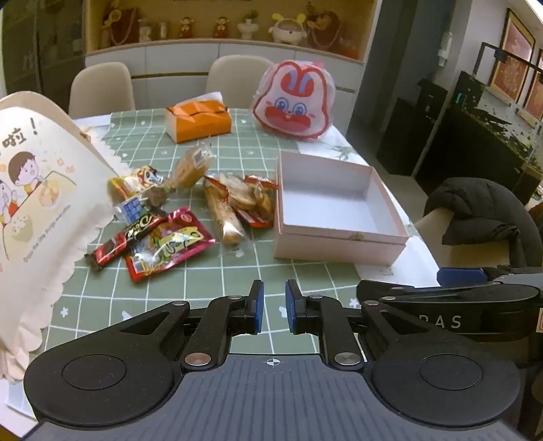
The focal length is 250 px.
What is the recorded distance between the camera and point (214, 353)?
62 millimetres

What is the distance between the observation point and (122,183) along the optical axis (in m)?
0.383

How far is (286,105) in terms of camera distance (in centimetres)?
60.4

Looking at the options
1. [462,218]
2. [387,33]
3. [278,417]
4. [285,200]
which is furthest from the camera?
[387,33]

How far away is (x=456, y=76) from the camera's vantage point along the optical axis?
1529 mm

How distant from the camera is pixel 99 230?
34.7cm

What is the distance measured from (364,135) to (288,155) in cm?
279.4

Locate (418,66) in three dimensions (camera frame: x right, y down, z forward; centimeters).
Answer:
(168.8, -182.0, 214.6)

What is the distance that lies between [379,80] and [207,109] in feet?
10.043

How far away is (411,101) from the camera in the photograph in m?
2.110

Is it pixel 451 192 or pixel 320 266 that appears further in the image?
pixel 451 192

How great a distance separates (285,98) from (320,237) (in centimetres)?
42.6

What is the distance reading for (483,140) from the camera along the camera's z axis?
1.416m

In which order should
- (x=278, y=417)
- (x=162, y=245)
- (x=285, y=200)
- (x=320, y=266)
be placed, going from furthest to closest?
1. (x=285, y=200)
2. (x=320, y=266)
3. (x=162, y=245)
4. (x=278, y=417)

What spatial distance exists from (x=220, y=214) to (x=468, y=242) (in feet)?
2.111

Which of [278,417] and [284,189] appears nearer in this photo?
[278,417]

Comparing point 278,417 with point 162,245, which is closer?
point 278,417

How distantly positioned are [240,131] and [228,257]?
1.396 ft

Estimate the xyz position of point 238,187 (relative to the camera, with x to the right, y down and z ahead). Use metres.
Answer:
(-0.054, -0.058, 0.400)

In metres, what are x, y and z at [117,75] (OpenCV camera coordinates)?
(-0.835, -0.801, 1.004)

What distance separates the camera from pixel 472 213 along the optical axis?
54.6 cm

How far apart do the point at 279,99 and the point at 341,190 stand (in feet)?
0.966

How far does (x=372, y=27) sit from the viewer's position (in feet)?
3.529
